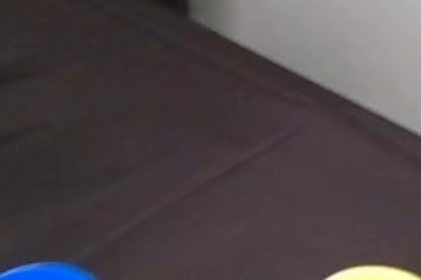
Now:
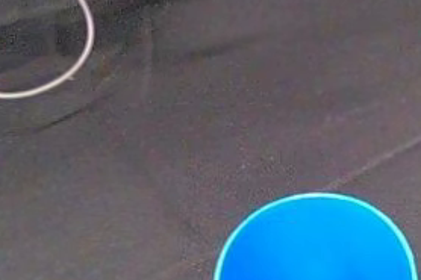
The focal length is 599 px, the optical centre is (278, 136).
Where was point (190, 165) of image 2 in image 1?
out of view
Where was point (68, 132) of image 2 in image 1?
out of view
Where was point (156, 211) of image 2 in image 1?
out of view
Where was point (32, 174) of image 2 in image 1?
out of view
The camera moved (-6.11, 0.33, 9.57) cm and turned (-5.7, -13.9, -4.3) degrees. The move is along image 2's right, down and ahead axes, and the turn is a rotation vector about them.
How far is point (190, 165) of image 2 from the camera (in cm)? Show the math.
In image 1: out of view, so can't triangulate
Depth by eye: about 32.8 cm
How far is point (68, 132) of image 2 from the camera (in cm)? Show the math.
In image 1: out of view, so can't triangulate
Depth by eye: about 35.5 cm
